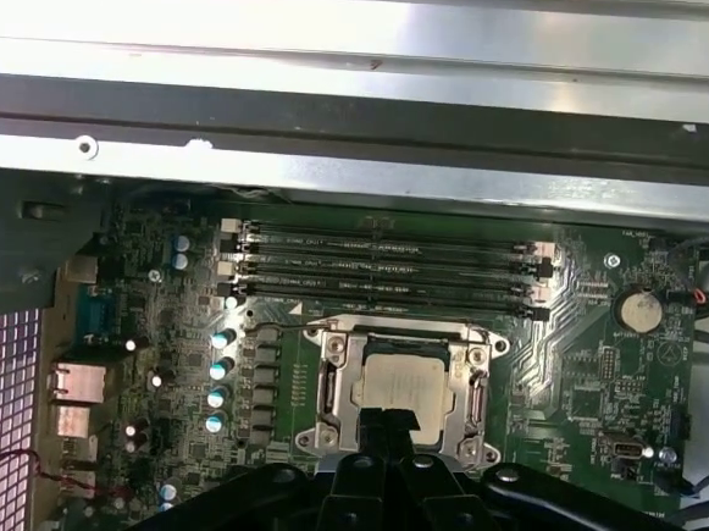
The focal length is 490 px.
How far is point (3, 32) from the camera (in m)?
0.10
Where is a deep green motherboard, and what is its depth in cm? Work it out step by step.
Location: (232, 317)
Opposite edges: (104, 365), (690, 350)
Apparent span = sqrt((690 - 104)^2 + (365 - 350)^2) = 586 px
Real span: about 28.7 cm
Depth = focal length * real span / apparent span = 490 * 28.7 / 586 = 24.0 cm
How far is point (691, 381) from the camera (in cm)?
25.5
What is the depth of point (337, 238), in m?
0.24
